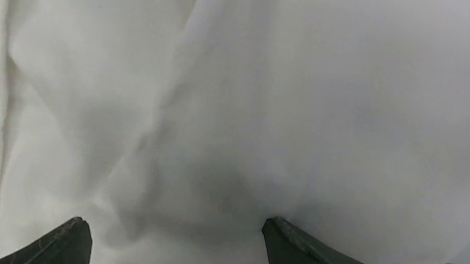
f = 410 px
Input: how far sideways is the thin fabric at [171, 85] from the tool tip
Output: 0.2 centimeters left
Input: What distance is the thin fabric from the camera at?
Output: 14.5 centimeters
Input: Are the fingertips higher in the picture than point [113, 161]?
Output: no
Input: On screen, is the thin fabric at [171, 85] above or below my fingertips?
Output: above
